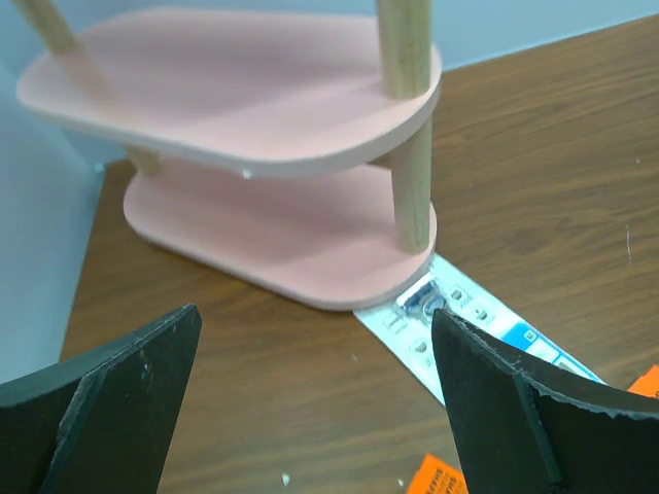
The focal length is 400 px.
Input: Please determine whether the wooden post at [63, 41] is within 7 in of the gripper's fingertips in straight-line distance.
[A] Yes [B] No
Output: [B]
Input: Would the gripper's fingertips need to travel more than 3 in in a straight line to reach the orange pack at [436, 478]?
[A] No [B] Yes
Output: [B]
